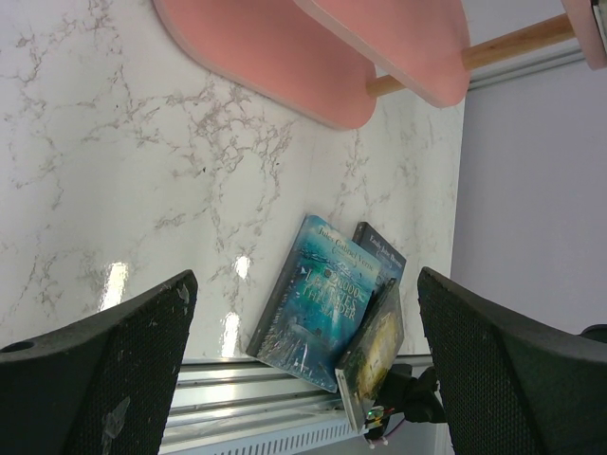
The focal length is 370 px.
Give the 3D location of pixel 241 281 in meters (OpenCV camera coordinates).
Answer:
(-0.088, 0.068, 0.488)

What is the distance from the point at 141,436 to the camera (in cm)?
10.2

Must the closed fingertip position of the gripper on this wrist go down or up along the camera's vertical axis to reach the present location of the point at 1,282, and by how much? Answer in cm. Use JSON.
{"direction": "down", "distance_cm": 2.8}

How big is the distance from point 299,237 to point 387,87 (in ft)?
0.961

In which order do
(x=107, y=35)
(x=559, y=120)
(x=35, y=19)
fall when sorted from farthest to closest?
(x=559, y=120) → (x=107, y=35) → (x=35, y=19)

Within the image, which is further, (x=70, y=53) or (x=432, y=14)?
(x=432, y=14)

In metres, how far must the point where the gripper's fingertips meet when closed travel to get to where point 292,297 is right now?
0.370

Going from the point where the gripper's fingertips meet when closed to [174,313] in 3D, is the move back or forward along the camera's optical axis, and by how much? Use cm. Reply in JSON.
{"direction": "back", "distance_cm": 2.3}

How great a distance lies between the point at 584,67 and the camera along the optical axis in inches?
32.80

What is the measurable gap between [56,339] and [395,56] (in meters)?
0.399

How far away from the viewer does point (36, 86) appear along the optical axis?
0.334 m

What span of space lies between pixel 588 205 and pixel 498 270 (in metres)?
0.228

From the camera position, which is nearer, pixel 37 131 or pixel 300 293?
pixel 37 131

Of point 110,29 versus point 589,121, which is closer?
point 110,29

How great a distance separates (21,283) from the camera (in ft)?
1.068

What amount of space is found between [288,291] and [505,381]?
1.427 feet

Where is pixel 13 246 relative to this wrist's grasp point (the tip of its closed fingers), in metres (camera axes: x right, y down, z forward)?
(-0.257, -0.003, 0.173)

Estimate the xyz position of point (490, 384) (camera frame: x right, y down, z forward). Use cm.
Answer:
(4.4, 3.8, 9.0)

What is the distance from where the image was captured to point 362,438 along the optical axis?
2.170 ft

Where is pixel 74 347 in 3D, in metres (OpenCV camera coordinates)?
(-0.049, 0.025, 0.077)

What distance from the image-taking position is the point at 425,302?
141 mm

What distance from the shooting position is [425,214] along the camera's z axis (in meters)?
0.828

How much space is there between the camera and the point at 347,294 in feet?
1.868

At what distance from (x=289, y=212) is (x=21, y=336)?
338 mm

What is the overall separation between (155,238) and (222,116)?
0.575ft

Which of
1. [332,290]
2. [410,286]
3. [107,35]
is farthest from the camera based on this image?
[410,286]

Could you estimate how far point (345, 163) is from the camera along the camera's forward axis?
0.636 meters
